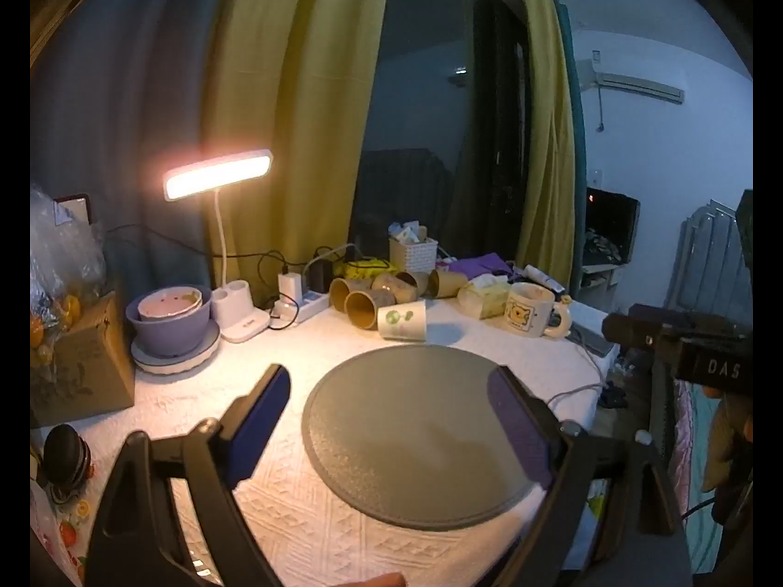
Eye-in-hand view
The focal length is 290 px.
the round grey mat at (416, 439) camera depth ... 29 centimetres.
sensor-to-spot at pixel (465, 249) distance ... 138 centimetres.
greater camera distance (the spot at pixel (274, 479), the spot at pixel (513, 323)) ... The spot at pixel (513, 323).
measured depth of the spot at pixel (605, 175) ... 153 centimetres.
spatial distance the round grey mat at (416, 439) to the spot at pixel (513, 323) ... 33 centimetres.
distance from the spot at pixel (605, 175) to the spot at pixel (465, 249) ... 140 centimetres.
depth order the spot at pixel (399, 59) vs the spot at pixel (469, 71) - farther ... The spot at pixel (469, 71).
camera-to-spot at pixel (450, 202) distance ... 125 centimetres.
